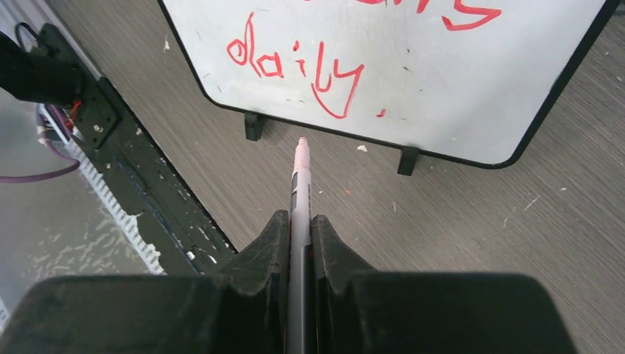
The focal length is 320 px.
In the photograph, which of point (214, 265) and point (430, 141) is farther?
point (214, 265)

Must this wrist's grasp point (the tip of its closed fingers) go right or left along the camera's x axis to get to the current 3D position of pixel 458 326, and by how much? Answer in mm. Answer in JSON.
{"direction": "right", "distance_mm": 18}

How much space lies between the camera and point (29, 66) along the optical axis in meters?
0.381

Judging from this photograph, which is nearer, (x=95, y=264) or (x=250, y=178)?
(x=250, y=178)

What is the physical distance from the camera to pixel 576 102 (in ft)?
0.831

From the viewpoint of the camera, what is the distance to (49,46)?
1.523ft

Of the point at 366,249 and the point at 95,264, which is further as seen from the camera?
the point at 95,264

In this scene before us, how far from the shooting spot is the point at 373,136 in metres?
0.283

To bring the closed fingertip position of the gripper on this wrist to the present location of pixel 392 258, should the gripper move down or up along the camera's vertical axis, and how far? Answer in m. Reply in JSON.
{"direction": "down", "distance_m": 0.059}

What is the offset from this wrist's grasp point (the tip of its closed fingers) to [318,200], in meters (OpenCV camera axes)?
(0.014, 0.003, 0.192)

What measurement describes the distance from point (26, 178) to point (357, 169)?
0.553 metres

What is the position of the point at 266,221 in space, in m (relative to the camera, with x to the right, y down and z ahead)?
(-0.048, 0.046, 0.367)

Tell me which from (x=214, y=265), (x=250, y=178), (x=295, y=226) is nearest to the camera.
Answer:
(x=295, y=226)

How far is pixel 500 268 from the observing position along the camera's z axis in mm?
284

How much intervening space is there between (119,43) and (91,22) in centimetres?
6.2

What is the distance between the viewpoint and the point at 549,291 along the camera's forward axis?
271 millimetres

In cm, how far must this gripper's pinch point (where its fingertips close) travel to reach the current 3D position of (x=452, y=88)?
14.4

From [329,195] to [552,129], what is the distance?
20.4 centimetres

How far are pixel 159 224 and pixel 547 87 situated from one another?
0.429 meters

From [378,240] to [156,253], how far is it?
11.70 inches

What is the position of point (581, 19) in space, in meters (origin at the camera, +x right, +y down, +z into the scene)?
(0.136, -0.080, 0.157)

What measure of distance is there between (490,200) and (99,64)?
518 millimetres

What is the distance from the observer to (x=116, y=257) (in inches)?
18.07

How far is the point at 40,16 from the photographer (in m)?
0.477

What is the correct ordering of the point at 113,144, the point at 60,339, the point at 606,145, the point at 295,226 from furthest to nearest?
1. the point at 113,144
2. the point at 606,145
3. the point at 295,226
4. the point at 60,339

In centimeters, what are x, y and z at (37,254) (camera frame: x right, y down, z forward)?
(-45.5, 12.4, 53.0)

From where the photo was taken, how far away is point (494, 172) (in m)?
0.279
